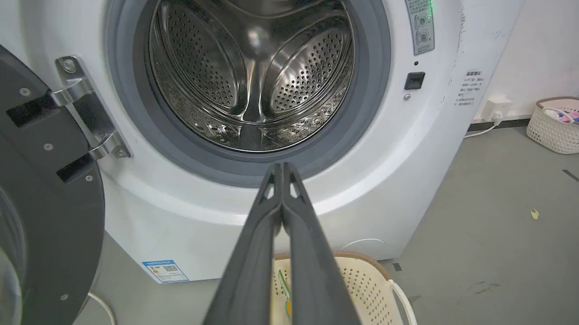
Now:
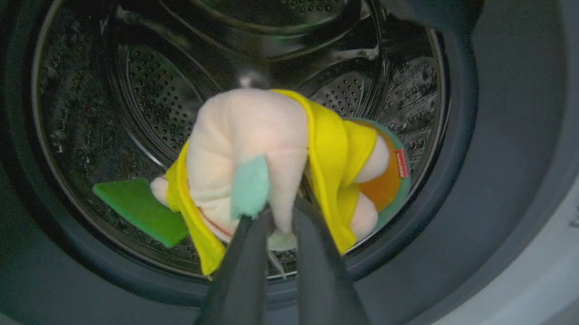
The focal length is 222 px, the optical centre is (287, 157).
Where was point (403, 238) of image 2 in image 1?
[334, 120]
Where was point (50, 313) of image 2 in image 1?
[166, 131]
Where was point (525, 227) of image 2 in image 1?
[367, 93]
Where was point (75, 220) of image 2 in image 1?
[167, 102]
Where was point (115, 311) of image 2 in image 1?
[188, 144]
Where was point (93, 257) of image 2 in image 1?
[176, 121]
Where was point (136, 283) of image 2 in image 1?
[195, 140]
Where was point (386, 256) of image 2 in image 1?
[326, 131]
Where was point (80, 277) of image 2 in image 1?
[173, 126]
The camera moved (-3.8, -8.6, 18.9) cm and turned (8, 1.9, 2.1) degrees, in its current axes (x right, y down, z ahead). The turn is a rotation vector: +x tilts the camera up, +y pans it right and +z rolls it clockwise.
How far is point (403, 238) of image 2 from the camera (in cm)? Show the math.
In image 1: (334, 120)
Lens distortion: small
With the camera's turn undone = (334, 120) rotated by (-8, -1.9, -2.1) degrees = (325, 150)
Parallax in y = 150 - 238 = -88 px
Pixels from centre = 150 - 157 = -7 px
Depth = (focal length · move down - pixels from centre · move ahead) / parallax = (222 · (-8.6) - (-7) · 18.9) / (-88) = (-1909.2 - (-132.3)) / (-88) = -1776.9 / (-88) = 20.2 cm
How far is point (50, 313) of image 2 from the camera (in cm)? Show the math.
In image 1: (166, 131)
Lens distortion: too large to triangulate
Estimated depth ≈ 12.9 cm
